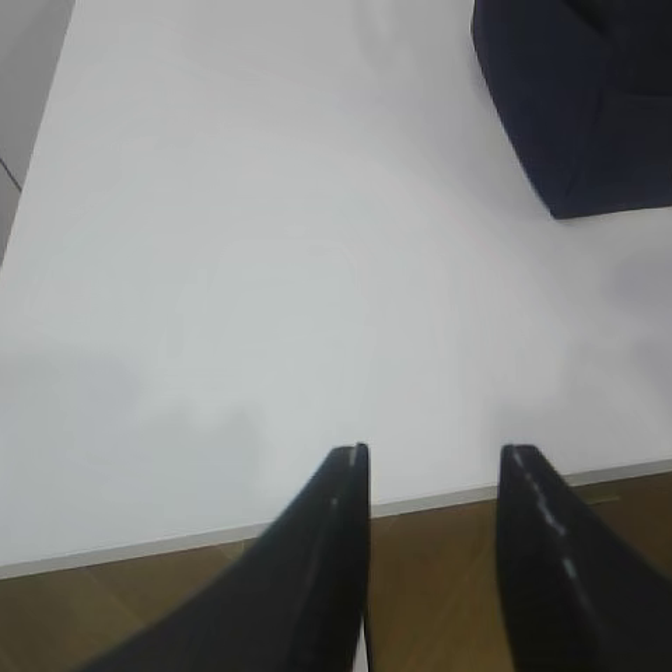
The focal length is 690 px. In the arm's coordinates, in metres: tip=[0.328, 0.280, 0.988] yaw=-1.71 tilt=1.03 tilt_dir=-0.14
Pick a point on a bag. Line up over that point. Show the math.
Bag: at (637, 104)
Going straight down, the gripper lands: below the image
Offset right in the image ~ 0.113 m
Offset up in the image ~ 0.270 m
Image right, in the arm's axes = (cos(yaw), sin(yaw)) = (cos(-1.71), sin(-1.71)) = (-0.139, -0.990)
Image up, in the arm's axes = (-sin(yaw), cos(yaw)) = (0.990, -0.139)
Move = offset right * image right + offset up * image up = 0.113 * (-0.139, -0.990) + 0.270 * (0.990, -0.139) = (0.252, -0.149) m
New position = tip + move = (0.328, 0.280) + (0.252, -0.149) = (0.580, 0.131) m
Length of the move = sqrt(0.252**2 + (-0.149)**2) = 0.293 m
Lined up already (within 0.02 m)? 0.293 >= 0.02, so no
